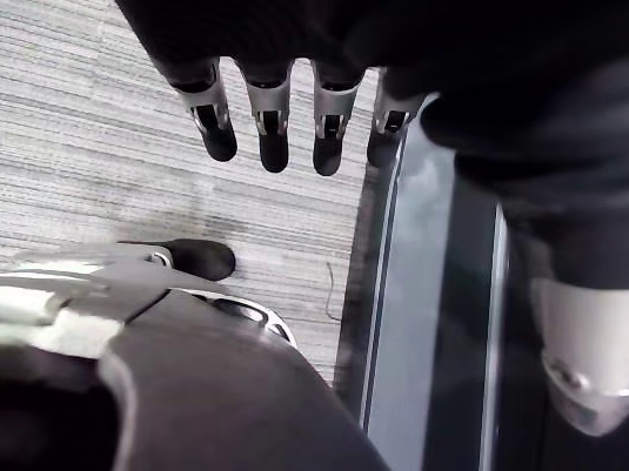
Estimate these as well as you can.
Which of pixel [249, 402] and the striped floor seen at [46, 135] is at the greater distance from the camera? The striped floor seen at [46, 135] is deeper.
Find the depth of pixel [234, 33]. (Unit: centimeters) Approximately 7.7cm.
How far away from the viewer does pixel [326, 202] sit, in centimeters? Around 63.6cm.
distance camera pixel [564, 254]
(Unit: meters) Depth: 0.075m.
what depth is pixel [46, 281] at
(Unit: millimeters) Approximately 127mm.
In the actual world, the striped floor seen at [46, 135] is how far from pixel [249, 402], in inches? Somewhere around 23.2in.
